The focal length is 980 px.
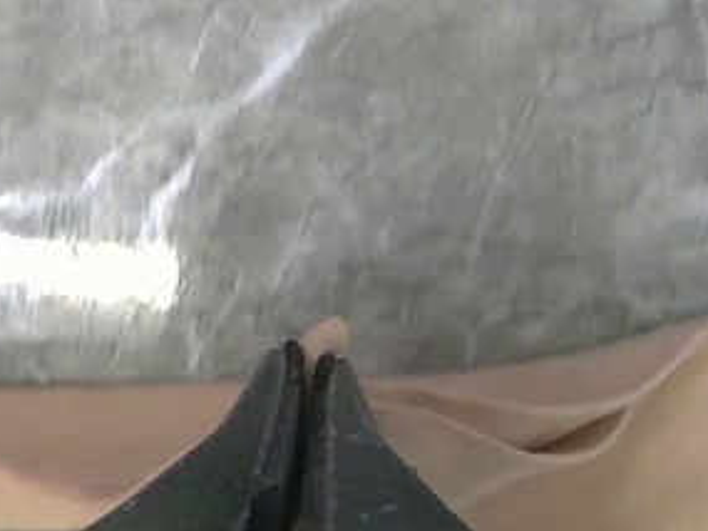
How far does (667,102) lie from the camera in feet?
0.764

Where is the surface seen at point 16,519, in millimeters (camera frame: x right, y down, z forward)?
(-74, 56, 212)

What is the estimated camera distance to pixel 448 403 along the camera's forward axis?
21.9cm

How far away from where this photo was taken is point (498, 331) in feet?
0.747

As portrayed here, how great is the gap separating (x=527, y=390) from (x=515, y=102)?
0.067 metres

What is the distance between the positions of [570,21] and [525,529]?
0.392 feet

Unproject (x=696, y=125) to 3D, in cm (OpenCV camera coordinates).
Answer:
(8.3, -3.4, 23.4)

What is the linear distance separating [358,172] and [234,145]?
29 mm

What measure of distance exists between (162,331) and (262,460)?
4.86 inches

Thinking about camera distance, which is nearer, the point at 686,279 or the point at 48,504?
the point at 48,504

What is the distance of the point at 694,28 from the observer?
234 millimetres

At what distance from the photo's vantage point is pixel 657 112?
23.3cm

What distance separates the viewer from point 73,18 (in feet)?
0.712

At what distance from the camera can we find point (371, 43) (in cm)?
22.5

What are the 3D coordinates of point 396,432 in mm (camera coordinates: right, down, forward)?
(9, 37, 216)

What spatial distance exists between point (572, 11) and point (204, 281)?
107mm

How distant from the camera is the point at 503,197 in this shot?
8.98 inches

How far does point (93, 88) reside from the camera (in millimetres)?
217
